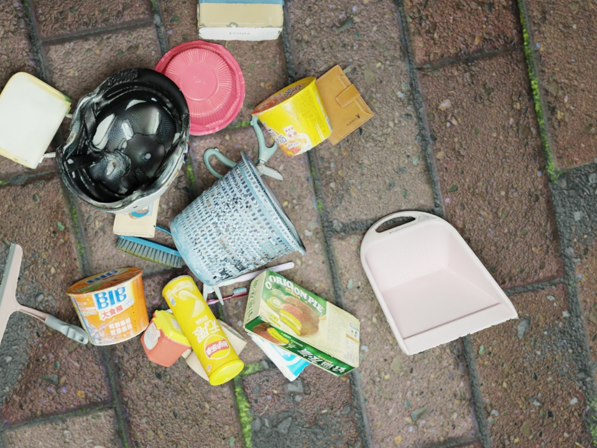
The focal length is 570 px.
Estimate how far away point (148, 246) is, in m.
1.12
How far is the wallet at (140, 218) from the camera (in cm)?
113.9
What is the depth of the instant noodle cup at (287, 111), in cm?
111.8
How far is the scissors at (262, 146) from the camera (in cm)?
117.1
